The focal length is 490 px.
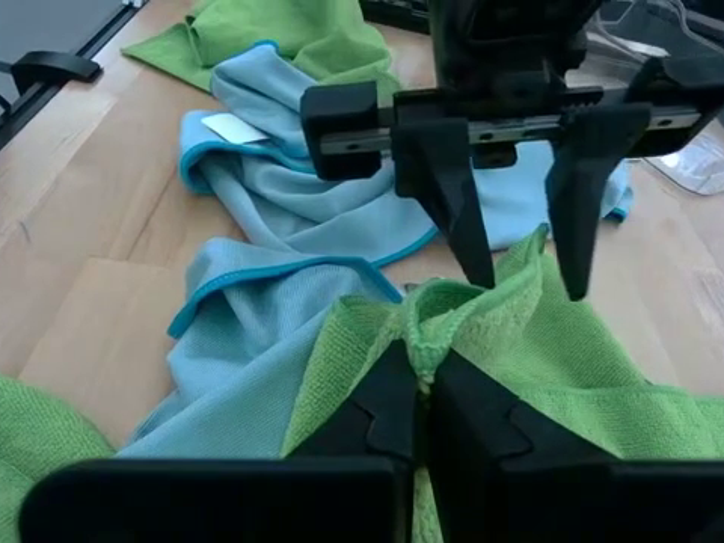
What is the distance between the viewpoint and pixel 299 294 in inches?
8.97

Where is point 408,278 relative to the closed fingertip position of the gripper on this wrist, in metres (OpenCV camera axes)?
(0.019, -0.015, 0.218)

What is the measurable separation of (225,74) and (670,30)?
2.115 feet

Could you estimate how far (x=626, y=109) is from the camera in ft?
0.65

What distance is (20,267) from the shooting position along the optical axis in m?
0.27

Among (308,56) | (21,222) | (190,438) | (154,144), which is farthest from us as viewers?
(308,56)

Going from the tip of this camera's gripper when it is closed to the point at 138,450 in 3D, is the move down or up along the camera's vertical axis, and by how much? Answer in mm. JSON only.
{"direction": "down", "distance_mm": 45}

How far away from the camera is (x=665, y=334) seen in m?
0.34

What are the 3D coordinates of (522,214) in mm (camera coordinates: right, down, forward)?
(127, -44, 384)

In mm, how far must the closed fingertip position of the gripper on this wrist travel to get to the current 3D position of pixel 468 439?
42

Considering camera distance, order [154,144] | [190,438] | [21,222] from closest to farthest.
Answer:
[190,438] < [21,222] < [154,144]

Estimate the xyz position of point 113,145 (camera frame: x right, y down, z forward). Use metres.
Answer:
(-0.181, -0.092, 0.356)

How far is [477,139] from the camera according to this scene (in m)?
0.22

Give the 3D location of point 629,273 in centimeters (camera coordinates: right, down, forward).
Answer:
(20.8, 0.2, 37.6)

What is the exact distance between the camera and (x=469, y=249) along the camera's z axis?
0.641 feet

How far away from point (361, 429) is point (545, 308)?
10.35 inches

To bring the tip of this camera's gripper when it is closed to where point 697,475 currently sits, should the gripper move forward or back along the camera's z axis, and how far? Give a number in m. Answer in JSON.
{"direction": "back", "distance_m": 0.075}

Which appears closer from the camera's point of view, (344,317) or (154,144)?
(344,317)

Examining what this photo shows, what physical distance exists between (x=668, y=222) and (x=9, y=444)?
19.67 inches

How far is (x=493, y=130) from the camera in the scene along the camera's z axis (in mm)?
217

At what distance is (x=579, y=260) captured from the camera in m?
0.19

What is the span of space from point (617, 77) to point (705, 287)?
15.17 inches

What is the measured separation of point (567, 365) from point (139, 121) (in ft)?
1.16

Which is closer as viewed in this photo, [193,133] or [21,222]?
[21,222]

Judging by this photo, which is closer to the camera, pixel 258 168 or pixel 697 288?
pixel 258 168

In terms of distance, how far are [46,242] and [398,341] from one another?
0.27 meters

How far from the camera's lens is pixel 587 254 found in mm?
192
